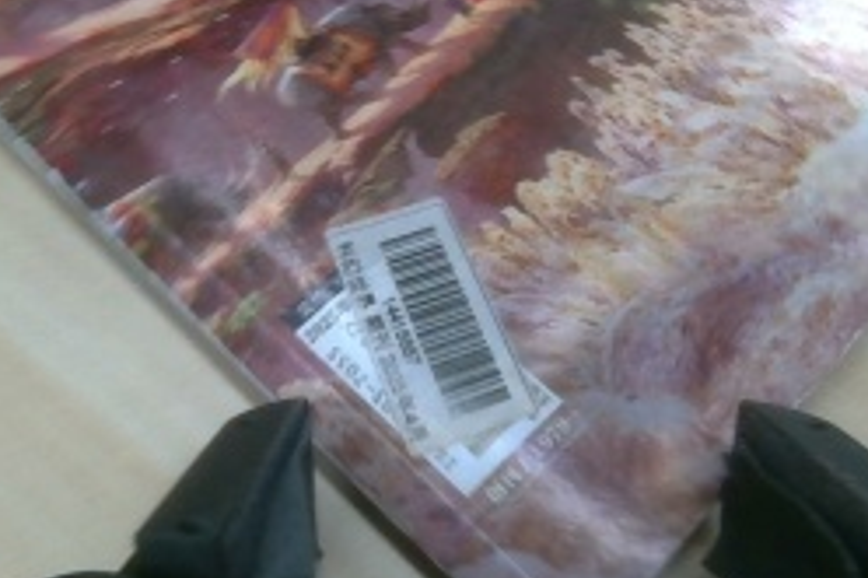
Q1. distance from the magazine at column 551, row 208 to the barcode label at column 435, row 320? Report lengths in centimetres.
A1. That's roughly 2.8 cm.

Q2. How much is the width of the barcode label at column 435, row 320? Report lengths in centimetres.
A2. It's about 1.9 cm across.

